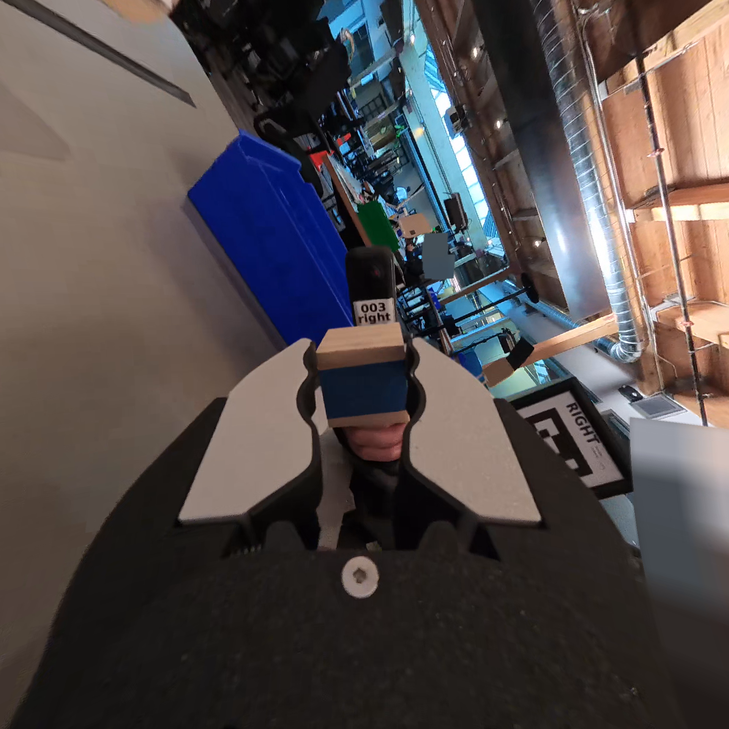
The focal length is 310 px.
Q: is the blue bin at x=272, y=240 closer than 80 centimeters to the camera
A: yes
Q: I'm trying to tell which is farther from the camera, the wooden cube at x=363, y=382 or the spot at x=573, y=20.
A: The spot at x=573, y=20 is the more distant one.
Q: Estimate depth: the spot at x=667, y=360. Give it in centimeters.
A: Roughly 392.4 centimeters from the viewpoint.
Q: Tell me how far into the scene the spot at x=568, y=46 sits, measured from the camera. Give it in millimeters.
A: It's roughly 2657 millimeters from the lens.
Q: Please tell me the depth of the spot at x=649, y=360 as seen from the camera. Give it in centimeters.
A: It's 390.3 centimeters away.
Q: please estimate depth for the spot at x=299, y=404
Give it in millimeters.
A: About 91 millimeters from the camera.
